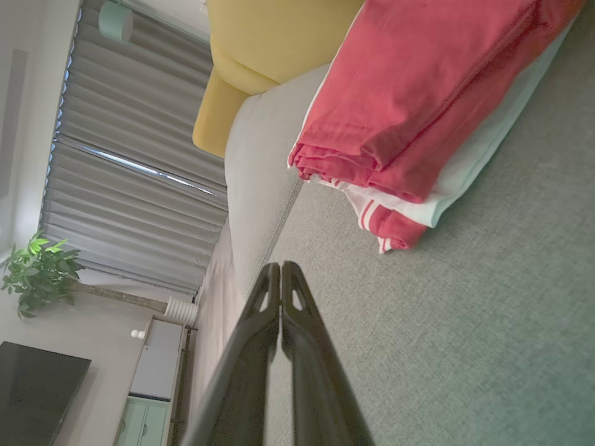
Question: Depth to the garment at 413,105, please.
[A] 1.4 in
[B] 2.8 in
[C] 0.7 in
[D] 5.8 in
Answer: D

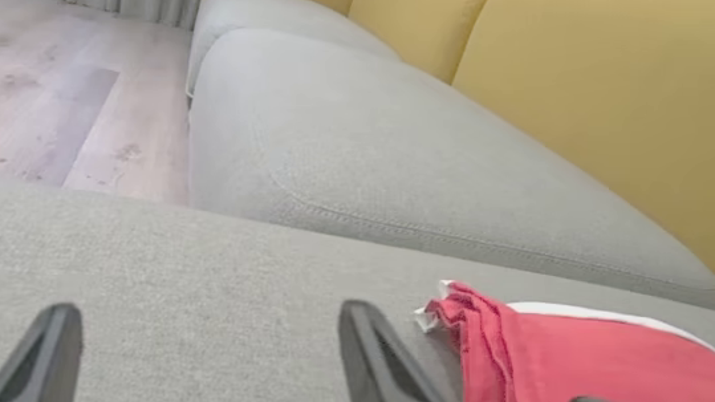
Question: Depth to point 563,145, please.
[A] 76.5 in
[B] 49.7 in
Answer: B

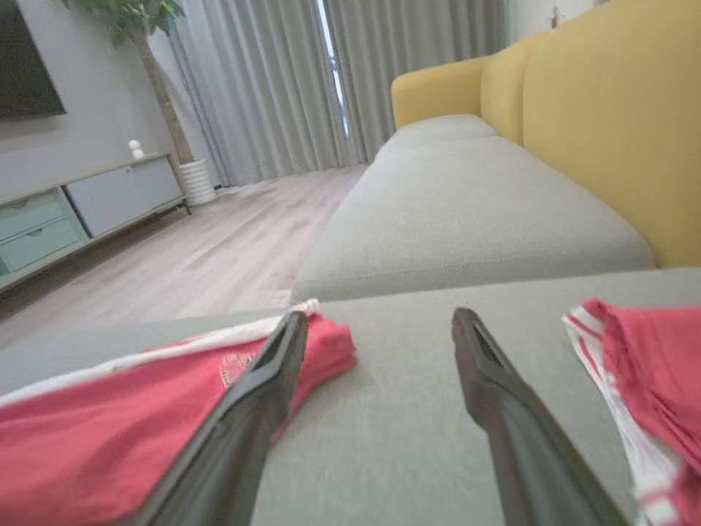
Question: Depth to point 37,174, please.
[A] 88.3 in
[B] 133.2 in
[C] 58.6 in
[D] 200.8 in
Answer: A

